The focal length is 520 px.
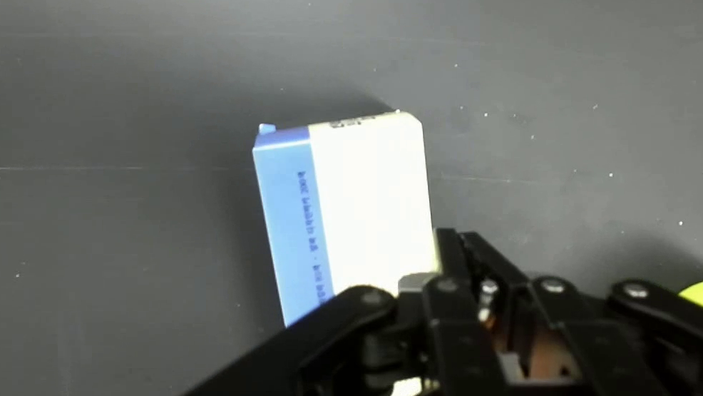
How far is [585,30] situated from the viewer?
0.270 meters

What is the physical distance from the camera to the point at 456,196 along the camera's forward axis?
0.932ft

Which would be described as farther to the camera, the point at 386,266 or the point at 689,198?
the point at 689,198

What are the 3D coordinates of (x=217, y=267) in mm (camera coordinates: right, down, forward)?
(-71, 37, 279)

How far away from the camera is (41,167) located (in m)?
0.257

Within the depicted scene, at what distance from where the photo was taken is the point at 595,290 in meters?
0.308

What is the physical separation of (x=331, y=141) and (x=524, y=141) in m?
0.116

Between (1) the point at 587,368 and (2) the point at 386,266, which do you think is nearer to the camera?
(1) the point at 587,368

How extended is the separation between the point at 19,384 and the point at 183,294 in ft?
0.325

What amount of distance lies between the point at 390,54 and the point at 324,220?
0.304 ft

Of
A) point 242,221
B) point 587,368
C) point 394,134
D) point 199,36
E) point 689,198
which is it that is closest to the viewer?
point 587,368

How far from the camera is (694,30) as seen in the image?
0.907 feet

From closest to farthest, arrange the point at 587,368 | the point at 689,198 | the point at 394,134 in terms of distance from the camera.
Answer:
the point at 587,368, the point at 394,134, the point at 689,198

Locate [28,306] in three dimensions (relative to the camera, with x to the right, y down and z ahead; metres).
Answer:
(-0.165, 0.056, 0.273)

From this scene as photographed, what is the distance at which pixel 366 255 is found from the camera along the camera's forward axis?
0.782ft

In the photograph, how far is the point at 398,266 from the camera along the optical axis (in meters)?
0.242

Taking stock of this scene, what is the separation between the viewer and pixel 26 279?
0.270 m

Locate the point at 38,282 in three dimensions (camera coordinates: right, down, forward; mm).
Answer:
(-159, 43, 271)

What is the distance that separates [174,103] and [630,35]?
237 mm

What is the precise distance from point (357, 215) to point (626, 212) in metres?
0.169

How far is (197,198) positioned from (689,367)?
0.734ft

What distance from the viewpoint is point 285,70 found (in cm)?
25.9

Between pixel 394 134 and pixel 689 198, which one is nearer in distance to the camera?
pixel 394 134
